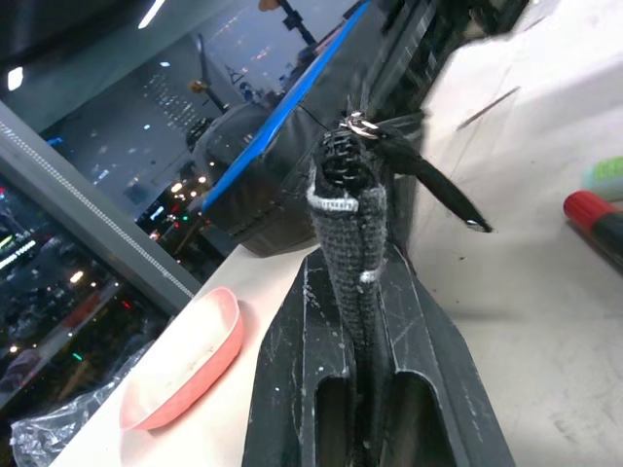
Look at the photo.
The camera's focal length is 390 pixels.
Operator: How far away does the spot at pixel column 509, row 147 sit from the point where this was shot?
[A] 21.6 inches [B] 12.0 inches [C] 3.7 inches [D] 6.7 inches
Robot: B
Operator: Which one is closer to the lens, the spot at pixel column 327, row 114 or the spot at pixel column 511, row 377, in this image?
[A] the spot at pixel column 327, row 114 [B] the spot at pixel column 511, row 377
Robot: B
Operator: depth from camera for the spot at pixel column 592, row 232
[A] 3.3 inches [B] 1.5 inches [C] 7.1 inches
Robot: C
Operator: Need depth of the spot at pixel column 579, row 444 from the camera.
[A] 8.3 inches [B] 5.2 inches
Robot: B
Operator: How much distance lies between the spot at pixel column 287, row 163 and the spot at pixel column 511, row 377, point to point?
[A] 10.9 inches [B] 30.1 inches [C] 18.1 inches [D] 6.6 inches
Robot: A
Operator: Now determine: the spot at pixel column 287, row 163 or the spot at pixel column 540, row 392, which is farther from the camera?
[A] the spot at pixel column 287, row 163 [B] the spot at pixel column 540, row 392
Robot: A
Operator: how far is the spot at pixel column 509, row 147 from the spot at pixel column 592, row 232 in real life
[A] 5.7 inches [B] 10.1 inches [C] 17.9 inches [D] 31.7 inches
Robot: A
